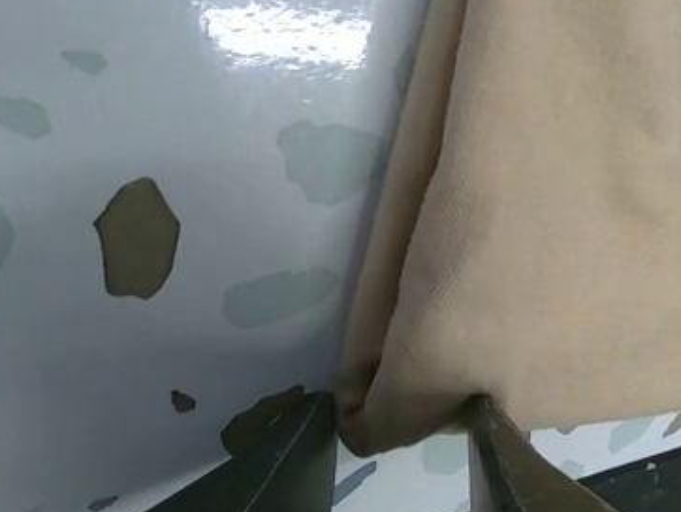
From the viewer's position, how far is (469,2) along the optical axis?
0.374 ft

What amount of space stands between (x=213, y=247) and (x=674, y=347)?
11.4cm

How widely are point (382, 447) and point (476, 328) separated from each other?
0.108 feet

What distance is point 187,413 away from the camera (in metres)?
0.139

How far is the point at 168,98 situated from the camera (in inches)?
4.29

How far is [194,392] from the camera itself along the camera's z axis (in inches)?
5.38

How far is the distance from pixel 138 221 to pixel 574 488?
7.4 centimetres

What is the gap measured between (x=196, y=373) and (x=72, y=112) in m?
0.052

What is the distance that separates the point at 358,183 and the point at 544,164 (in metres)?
0.034

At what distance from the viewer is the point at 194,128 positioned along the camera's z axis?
0.369ft

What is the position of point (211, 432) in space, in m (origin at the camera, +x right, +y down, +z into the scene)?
(-0.024, 0.034, 0.143)

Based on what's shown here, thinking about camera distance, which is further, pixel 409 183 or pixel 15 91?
pixel 409 183

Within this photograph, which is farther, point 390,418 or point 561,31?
point 390,418

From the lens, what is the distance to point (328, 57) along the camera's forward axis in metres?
0.115

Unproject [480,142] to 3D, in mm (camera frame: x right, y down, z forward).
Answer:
(24, -19, 122)

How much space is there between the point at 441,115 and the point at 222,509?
0.071 m

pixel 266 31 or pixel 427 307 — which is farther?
pixel 427 307

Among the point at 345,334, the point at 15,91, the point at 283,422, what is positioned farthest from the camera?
the point at 345,334

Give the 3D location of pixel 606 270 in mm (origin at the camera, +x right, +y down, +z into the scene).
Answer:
(56, 3, 148)

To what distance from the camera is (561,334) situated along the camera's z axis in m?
0.151

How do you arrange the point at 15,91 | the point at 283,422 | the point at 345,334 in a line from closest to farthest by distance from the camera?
1. the point at 15,91
2. the point at 283,422
3. the point at 345,334

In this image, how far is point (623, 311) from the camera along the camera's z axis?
0.156m

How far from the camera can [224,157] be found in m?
0.116
